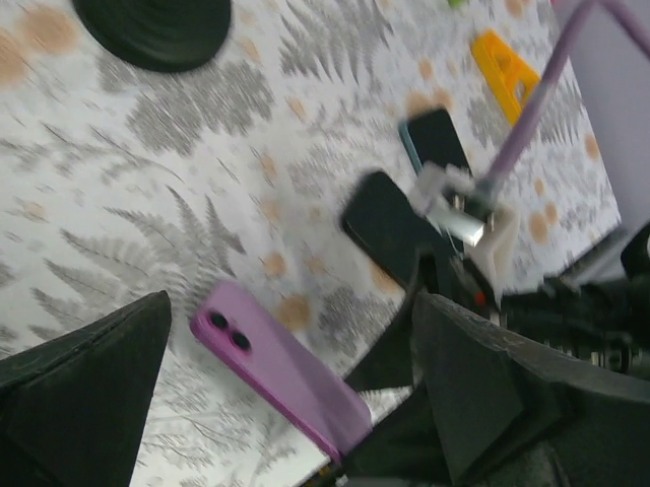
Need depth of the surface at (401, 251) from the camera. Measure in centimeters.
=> 40.0
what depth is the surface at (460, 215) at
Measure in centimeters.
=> 22.2
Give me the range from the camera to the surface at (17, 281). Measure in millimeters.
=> 233
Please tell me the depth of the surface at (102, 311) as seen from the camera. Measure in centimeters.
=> 25.6
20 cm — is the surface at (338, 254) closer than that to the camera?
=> no
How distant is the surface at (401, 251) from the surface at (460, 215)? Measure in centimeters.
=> 17.9
